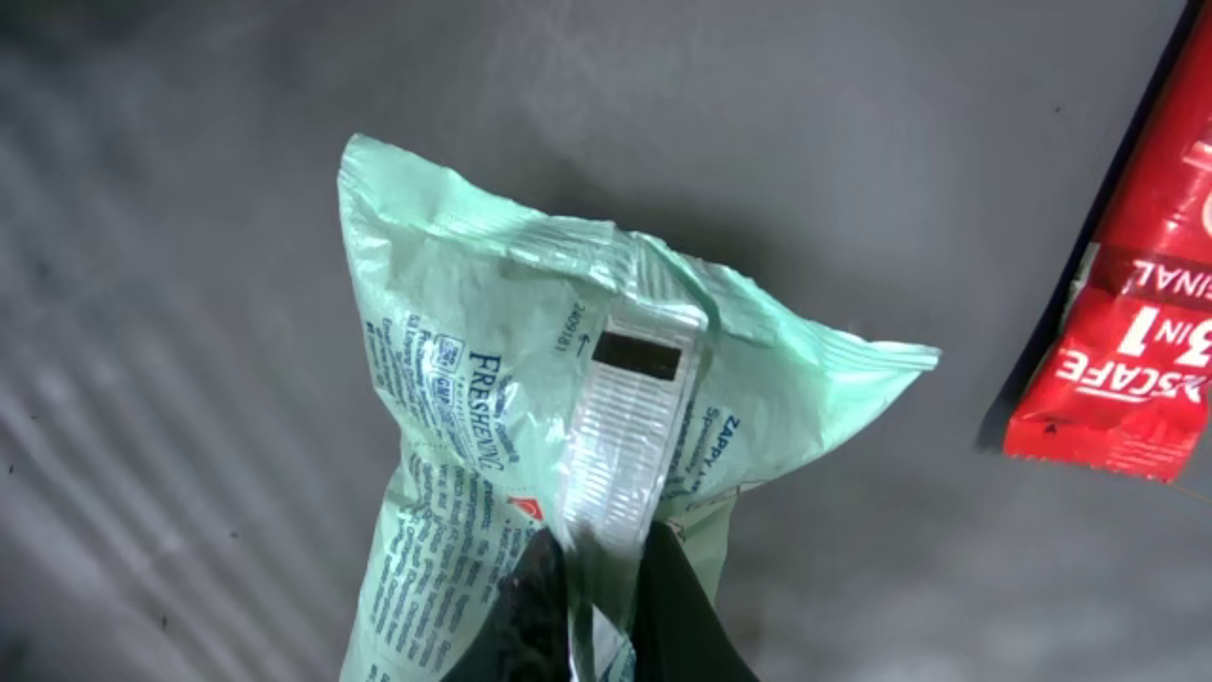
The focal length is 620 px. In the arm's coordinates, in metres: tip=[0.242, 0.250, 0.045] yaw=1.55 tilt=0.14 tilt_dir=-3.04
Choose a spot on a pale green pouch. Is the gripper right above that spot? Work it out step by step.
Pale green pouch: at (497, 406)
Where the gripper would land: (603, 560)
Error right in the image ≈ -0.016 m
Error up in the image ≈ 0.024 m
Image right, in the arm's axes = (cos(yaw), sin(yaw)) = (cos(1.55), sin(1.55)) = (0.021, 1.000)
Image up, in the arm's axes = (-sin(yaw), cos(yaw)) = (-1.000, 0.021)
Move = error right · image right + error up · image up = -0.016 · (0.021, 1.000) + 0.024 · (-1.000, 0.021) = (-0.024, -0.015) m
Target = tip + move = (0.242, 0.250) + (-0.024, -0.015) = (0.218, 0.235) m
Length of the move = √((-0.024)² + (-0.015)²) = 0.028 m
Lined up (within 0.02 m)? 0.028 ≥ 0.02, so no
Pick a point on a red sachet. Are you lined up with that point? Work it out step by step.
Red sachet: at (1135, 285)
Where the gripper would land: (603, 560)
Error right in the image ≈ 0.085 m
Error up in the image ≈ 0.041 m
Image right, in the arm's axes = (cos(yaw), sin(yaw)) = (cos(1.55), sin(1.55)) = (0.021, 1.000)
Image up, in the arm's axes = (-sin(yaw), cos(yaw)) = (-1.000, 0.021)
Move = error right · image right + error up · image up = 0.085 · (0.021, 1.000) + 0.041 · (-1.000, 0.021) = (-0.039, 0.086) m
Target = tip + move = (0.242, 0.250) + (-0.039, 0.086) = (0.203, 0.336) m
Length of the move = √((-0.039)² + 0.086²) = 0.094 m
Lined up (within 0.02 m)? 0.094 ≥ 0.02, so no
